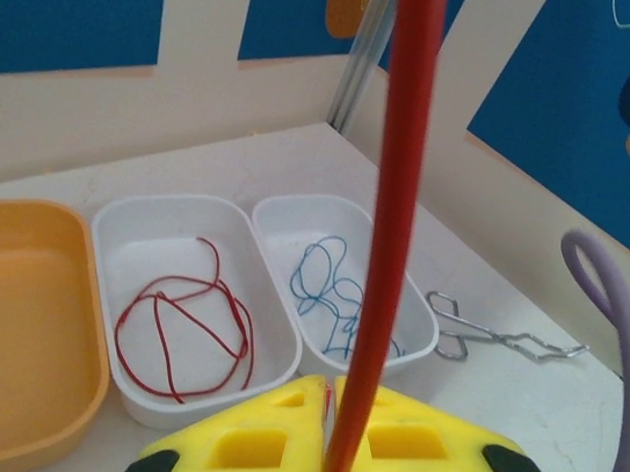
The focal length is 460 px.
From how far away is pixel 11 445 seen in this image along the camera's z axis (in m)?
0.35

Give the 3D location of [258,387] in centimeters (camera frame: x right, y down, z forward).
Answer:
(-4.7, 12.6, 38.0)

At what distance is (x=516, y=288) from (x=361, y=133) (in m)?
0.41

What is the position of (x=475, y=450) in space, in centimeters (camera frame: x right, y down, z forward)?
(2.2, 3.0, 6.3)

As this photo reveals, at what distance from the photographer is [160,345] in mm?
446

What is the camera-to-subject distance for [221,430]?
0.07m

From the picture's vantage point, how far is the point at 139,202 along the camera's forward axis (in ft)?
1.61

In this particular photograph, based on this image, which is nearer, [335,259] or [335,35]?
[335,259]

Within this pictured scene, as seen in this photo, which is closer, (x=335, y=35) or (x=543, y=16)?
(x=543, y=16)

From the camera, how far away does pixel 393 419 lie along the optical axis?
2.85 inches

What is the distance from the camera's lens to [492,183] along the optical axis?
2.450 feet

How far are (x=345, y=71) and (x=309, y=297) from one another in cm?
48.9

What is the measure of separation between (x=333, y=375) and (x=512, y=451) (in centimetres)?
37.7

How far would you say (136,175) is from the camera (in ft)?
1.99

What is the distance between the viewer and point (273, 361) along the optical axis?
462 millimetres

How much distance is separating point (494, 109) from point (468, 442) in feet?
2.40

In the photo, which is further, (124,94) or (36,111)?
(124,94)

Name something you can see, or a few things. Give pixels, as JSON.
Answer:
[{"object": "red cable", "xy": [400, 208]}, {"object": "loose red wire", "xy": [178, 322]}, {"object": "white tray", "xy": [211, 398]}, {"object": "blue wire", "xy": [328, 289]}]
